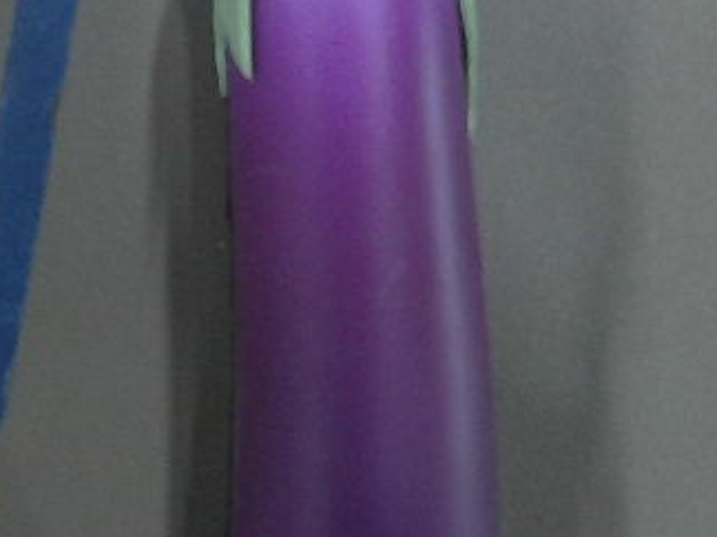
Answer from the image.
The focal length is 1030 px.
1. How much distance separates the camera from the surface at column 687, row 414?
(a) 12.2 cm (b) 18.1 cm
(b) 18.1 cm
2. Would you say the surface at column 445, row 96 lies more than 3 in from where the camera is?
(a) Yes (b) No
(a) Yes
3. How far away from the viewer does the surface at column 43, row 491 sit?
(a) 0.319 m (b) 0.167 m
(b) 0.167 m
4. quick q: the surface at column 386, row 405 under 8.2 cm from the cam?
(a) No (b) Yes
(a) No
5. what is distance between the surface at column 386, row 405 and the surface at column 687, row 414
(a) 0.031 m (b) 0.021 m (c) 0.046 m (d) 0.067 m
(d) 0.067 m
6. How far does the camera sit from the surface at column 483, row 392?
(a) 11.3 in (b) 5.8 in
(b) 5.8 in
